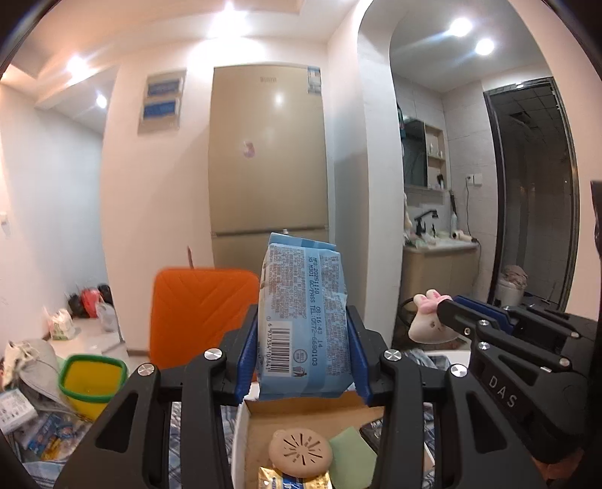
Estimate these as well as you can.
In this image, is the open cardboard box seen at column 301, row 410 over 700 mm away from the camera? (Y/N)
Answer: N
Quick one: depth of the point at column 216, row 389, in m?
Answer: I'd say 0.066 m.
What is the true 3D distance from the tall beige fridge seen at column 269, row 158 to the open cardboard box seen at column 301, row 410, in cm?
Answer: The distance is about 89.7 cm.
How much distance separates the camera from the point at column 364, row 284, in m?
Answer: Estimated at 1.243 m.
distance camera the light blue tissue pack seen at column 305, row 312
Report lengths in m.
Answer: 0.104 m.
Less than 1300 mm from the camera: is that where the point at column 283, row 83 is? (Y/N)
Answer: Y
